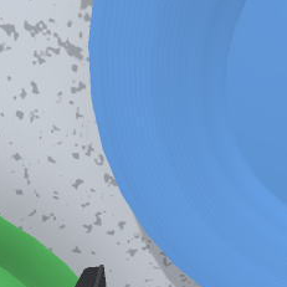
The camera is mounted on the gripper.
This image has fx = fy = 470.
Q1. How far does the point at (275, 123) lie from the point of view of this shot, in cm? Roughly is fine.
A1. About 15 centimetres.

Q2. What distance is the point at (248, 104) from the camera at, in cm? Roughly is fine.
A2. About 15 centimetres.

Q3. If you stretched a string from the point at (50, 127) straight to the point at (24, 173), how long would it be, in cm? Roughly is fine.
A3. About 2 centimetres.

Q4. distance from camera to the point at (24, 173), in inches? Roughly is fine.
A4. About 7 inches.

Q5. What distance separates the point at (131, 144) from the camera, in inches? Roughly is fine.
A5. About 6 inches.

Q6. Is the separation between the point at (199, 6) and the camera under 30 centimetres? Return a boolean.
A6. True

